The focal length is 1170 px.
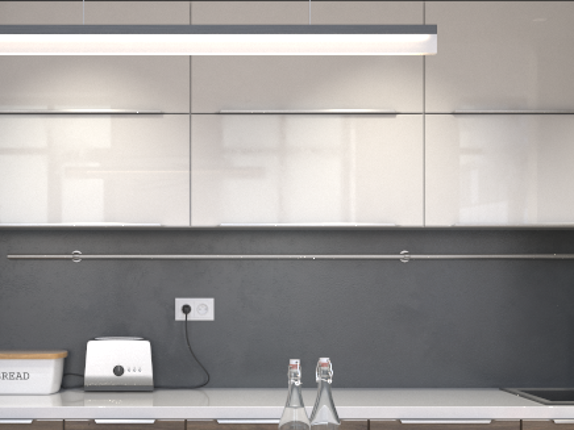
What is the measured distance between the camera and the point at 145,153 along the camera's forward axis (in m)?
4.09

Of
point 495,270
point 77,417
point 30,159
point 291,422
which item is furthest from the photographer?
point 495,270

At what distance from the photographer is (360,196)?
4.18 meters

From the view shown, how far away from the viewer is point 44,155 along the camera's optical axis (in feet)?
13.3

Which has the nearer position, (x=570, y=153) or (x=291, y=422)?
(x=291, y=422)

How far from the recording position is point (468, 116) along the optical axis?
4.24 meters

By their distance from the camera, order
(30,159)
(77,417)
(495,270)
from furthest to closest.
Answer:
1. (495,270)
2. (30,159)
3. (77,417)

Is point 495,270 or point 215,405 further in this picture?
point 495,270

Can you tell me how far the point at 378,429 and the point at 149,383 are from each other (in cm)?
87

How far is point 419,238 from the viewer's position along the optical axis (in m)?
4.53

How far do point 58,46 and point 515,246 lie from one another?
259 cm

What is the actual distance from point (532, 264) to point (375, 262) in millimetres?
594

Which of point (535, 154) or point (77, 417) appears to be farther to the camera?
point (535, 154)

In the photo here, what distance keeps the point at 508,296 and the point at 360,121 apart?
938mm

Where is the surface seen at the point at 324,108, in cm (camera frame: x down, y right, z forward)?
(-37, 13, 418)

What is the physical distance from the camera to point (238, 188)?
163 inches

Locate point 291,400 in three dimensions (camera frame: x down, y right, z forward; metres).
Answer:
(0.37, 0.01, 2.36)

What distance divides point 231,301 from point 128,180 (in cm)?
66

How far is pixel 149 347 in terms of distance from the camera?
421 centimetres

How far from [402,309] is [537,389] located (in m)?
0.57

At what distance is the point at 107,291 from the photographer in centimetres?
437

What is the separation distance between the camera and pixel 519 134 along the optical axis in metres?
4.26

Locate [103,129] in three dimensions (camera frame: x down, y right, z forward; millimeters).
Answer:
(-302, -644, 4079)
